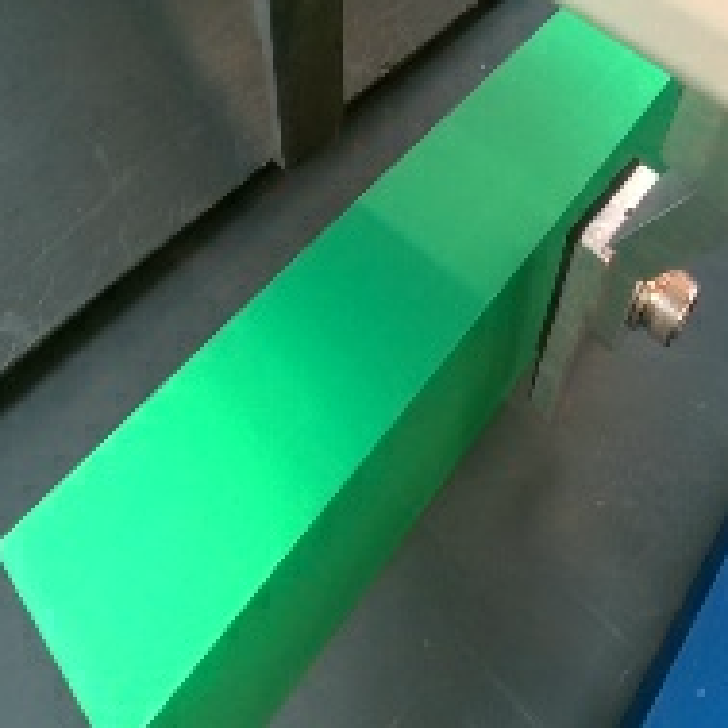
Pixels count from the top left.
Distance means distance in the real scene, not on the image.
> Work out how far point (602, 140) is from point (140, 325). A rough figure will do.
13 cm
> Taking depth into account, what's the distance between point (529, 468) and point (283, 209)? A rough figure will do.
10 cm
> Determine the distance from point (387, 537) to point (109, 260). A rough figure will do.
10 cm
